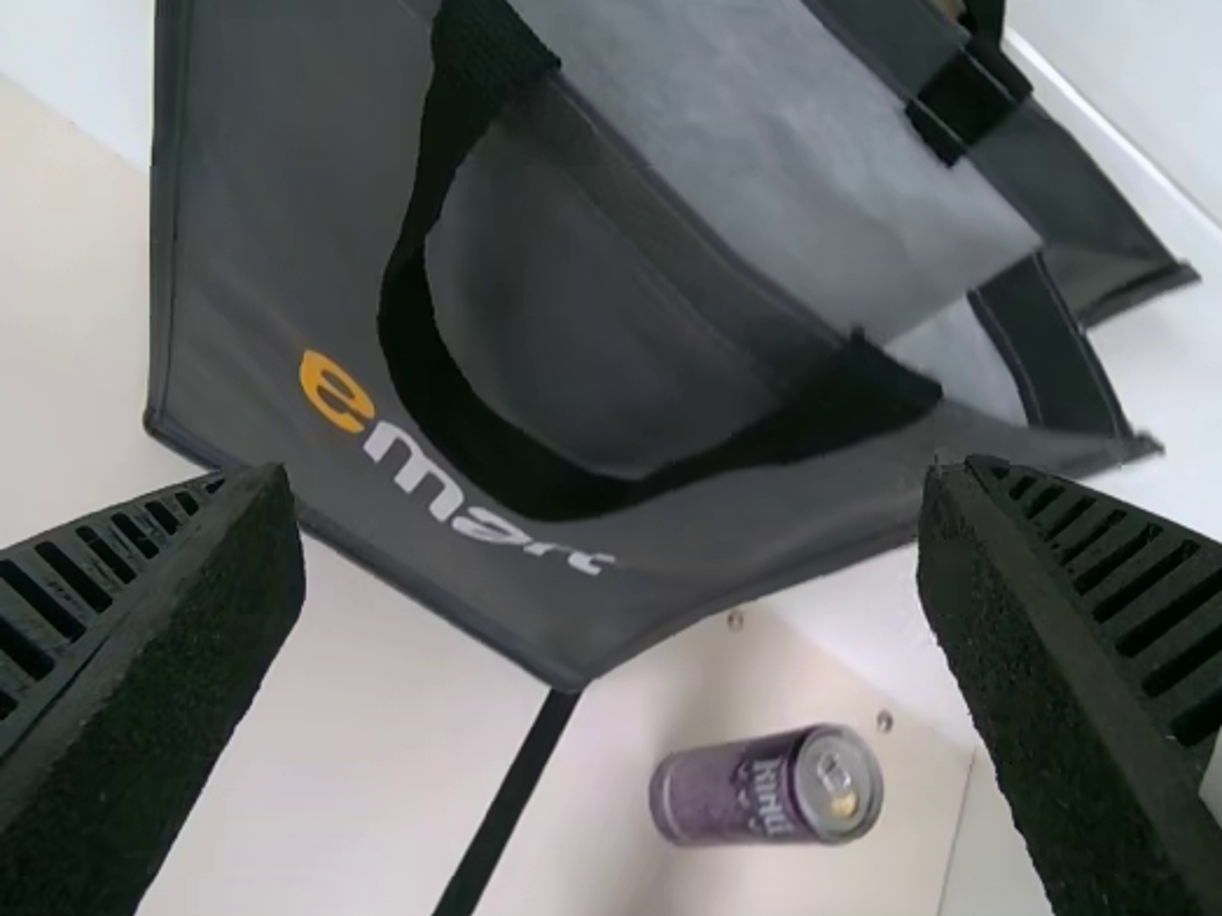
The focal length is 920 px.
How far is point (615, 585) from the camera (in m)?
0.404
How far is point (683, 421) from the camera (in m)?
0.261
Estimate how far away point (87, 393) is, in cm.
49.4
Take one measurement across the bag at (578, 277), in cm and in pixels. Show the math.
Actual size ≈ 35.9 cm
Opposite edges: (153, 268), (1123, 290)
Size in pixels = √((1123 - 153)² + (290 - 268)²) = 970 px
